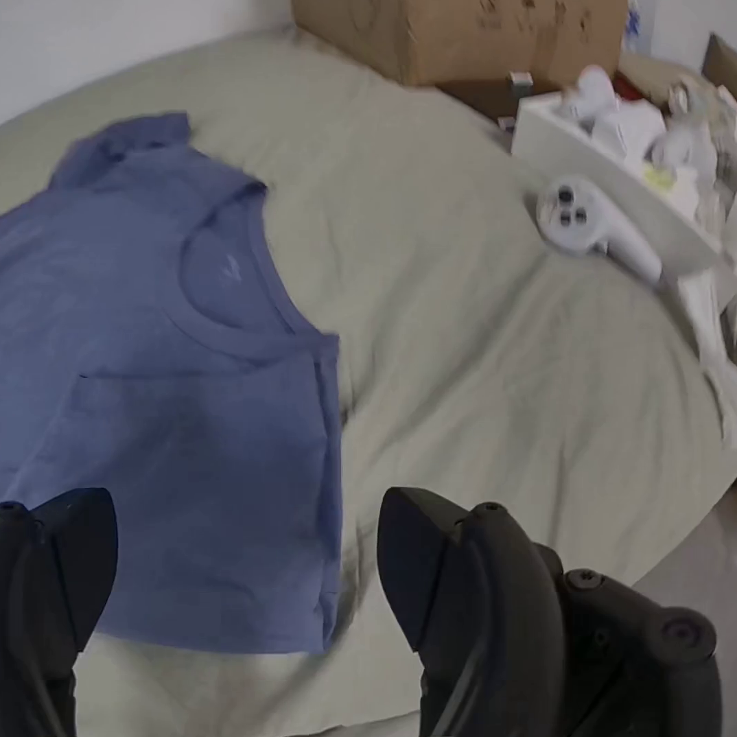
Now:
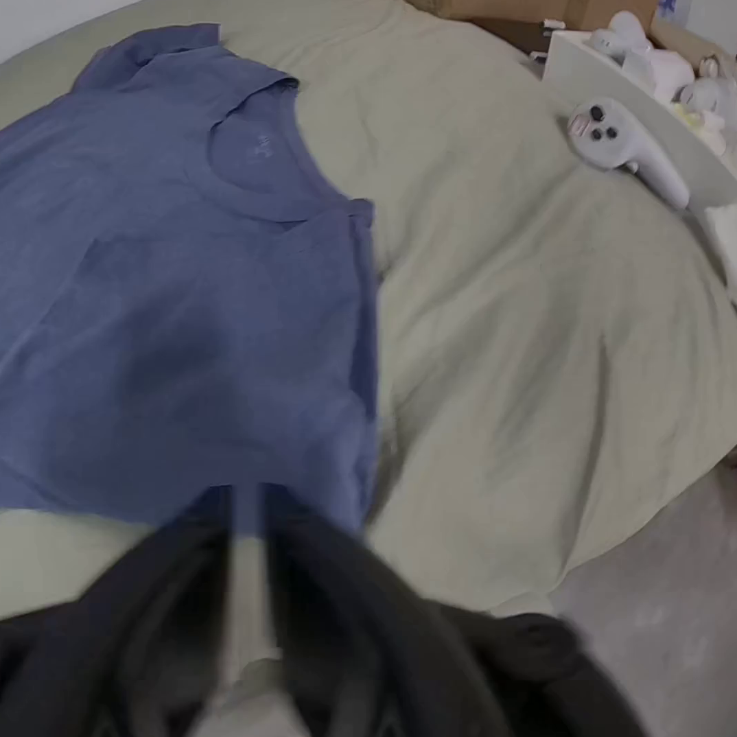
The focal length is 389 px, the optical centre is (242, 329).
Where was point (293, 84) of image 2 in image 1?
[261, 190]
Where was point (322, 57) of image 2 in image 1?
[290, 151]
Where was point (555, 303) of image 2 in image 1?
[515, 422]
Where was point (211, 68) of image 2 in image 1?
[181, 173]
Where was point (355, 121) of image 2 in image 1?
[322, 233]
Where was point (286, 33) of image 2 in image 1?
[255, 122]
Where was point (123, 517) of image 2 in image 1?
[124, 637]
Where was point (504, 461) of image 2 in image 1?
hidden
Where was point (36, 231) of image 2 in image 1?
[21, 354]
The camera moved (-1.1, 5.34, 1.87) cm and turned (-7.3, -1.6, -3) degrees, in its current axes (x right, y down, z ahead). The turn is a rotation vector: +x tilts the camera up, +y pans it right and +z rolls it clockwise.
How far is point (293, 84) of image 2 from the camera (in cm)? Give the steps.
In image 1: (261, 190)
Lens distortion: too large to triangulate
Estimated depth: about 32.1 cm
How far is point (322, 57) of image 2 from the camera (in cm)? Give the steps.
In image 1: (290, 151)
Lens distortion: too large to triangulate
Estimated depth: about 34.9 cm
